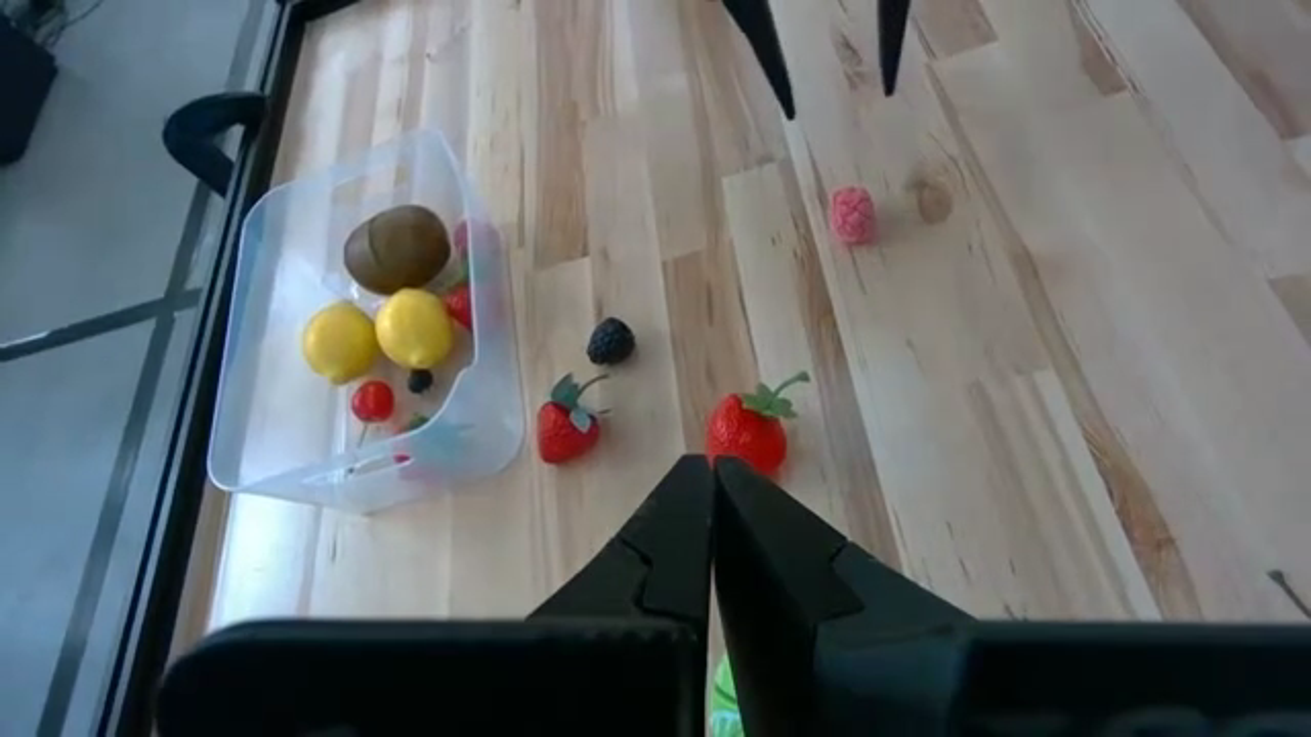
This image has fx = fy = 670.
In which direction, rightward or leftward from the camera, would a sideways sweep of the dark berry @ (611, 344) bring it into contact with the kiwi?
Leftward
Which way, left or right, would the kiwi travel in the picture if someone kicked it straight at the dark berry?
Right
If you pan a magnifier upward starting at the photo's bottom edge, which of the small strawberry @ (566, 420) or the kiwi does it pass over first?
The small strawberry
